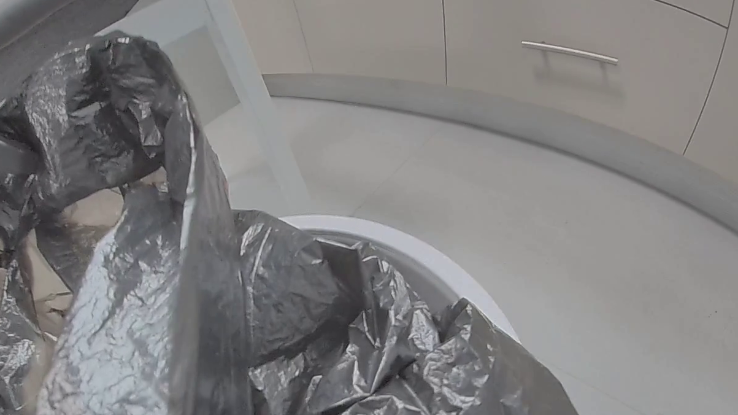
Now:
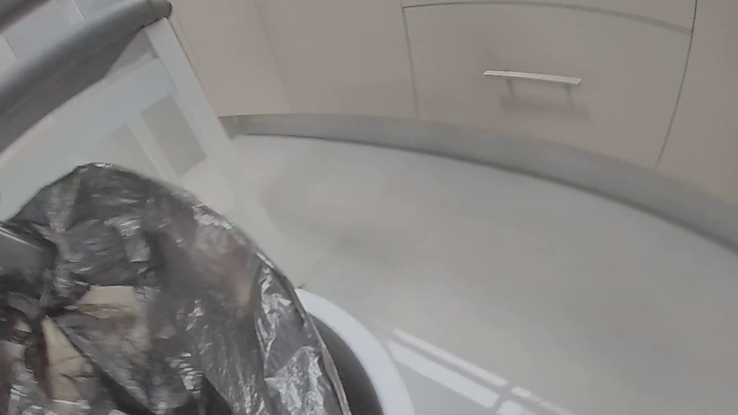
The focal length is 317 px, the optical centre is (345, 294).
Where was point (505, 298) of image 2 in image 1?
[536, 267]
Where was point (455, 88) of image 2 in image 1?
[489, 56]
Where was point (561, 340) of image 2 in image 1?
[591, 312]
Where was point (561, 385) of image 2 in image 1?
[592, 355]
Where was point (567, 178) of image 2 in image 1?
[593, 156]
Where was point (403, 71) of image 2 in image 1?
[436, 35]
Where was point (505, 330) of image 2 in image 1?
[537, 299]
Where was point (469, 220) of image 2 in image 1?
[497, 189]
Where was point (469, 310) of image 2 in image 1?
[500, 278]
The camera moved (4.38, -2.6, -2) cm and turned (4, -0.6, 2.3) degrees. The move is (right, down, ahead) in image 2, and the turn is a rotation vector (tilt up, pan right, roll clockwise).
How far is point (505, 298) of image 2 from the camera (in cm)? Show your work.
Same point in image 1: (536, 267)
Lens distortion: too large to triangulate
Depth ≈ 43.0 cm
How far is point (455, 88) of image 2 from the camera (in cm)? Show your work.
Same point in image 1: (489, 56)
Lens distortion: too large to triangulate
Depth ≈ 49.9 cm
